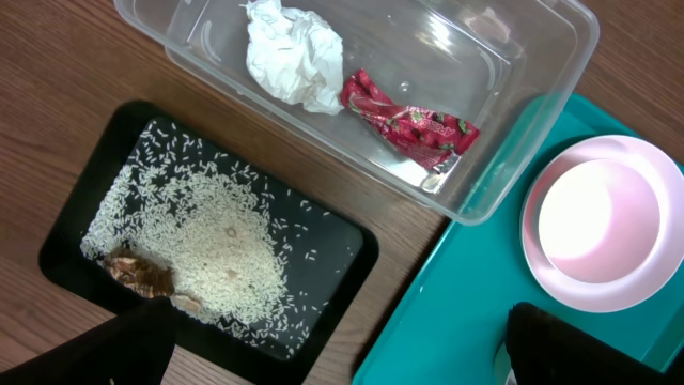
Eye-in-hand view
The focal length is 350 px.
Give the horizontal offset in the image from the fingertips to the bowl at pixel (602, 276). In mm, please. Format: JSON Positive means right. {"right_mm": 275}
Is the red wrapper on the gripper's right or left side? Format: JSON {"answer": "right"}
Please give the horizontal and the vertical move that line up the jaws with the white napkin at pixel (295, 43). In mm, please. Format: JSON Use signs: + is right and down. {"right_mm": -42, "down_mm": -57}
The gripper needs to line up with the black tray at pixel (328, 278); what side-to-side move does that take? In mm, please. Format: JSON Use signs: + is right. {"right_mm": -15}
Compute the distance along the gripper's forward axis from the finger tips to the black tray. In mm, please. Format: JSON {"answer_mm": 217}
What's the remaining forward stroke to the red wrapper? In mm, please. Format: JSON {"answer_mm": 228}
